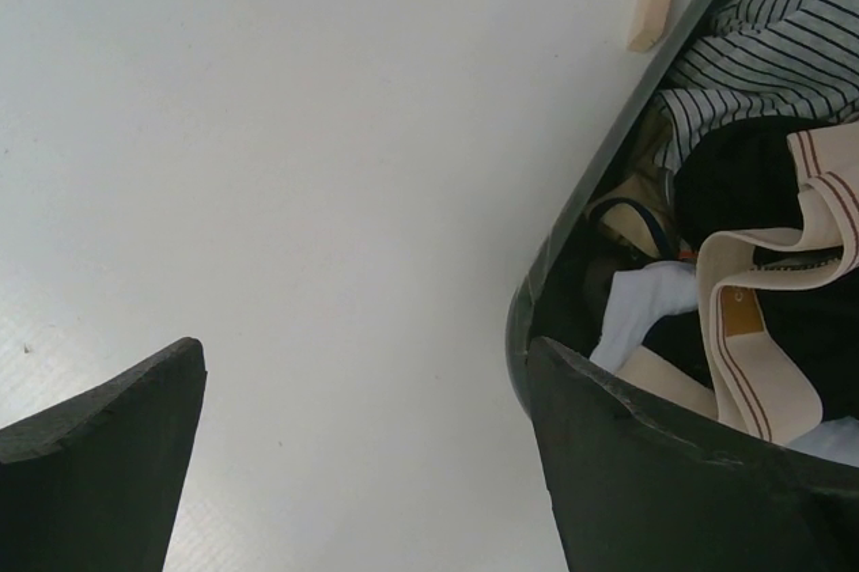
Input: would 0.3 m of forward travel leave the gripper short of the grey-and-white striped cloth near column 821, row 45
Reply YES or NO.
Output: NO
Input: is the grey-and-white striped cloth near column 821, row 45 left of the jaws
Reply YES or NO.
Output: NO
